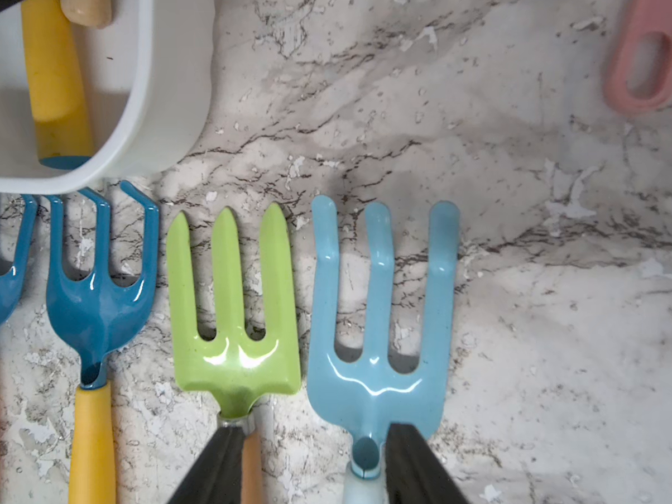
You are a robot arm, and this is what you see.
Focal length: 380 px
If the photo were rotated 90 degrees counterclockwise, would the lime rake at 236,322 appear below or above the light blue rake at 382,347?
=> below
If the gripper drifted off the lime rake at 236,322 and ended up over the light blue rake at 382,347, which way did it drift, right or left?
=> right
